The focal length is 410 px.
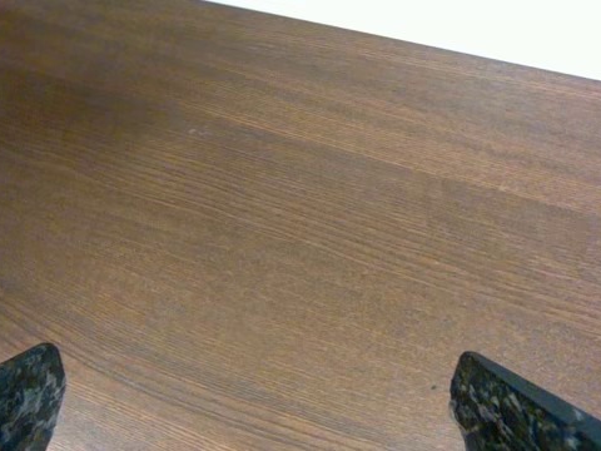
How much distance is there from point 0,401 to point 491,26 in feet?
1.557

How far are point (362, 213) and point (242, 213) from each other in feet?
0.371

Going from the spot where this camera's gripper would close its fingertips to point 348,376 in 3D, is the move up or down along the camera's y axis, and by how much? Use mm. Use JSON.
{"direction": "down", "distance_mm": 90}

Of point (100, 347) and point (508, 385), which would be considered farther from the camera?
point (100, 347)

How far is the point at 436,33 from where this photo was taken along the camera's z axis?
434 millimetres

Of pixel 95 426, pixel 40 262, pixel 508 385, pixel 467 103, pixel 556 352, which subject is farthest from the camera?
pixel 467 103

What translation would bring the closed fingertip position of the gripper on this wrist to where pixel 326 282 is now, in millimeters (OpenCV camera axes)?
(31, 16, 269)

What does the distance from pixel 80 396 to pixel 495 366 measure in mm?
353

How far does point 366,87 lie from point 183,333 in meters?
0.306

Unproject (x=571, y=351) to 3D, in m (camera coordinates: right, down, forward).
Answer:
(0.219, 0.102, 0.346)

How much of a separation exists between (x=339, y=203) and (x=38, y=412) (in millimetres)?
329

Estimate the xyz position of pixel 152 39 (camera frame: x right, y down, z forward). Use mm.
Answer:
(-172, -216, 458)

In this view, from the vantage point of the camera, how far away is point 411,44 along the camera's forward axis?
1.476ft

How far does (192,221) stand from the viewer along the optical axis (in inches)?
15.12

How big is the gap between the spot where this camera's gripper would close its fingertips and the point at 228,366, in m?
0.265

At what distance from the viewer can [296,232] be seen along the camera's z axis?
380 mm

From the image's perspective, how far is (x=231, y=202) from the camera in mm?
390

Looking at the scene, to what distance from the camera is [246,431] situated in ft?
1.062

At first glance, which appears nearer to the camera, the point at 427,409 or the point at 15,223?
the point at 427,409

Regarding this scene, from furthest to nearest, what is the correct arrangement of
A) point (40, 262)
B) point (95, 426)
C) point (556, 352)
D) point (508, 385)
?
point (40, 262) → point (556, 352) → point (95, 426) → point (508, 385)

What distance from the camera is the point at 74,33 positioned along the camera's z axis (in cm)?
46.4

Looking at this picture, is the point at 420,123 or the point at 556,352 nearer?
the point at 556,352

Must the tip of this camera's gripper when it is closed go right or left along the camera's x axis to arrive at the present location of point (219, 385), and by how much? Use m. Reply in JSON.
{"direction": "left", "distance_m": 0.059}

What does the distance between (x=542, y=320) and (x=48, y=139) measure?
507 mm

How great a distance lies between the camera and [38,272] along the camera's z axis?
367mm

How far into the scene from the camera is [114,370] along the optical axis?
338mm

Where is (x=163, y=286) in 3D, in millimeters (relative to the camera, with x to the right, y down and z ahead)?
(-126, 56, 363)
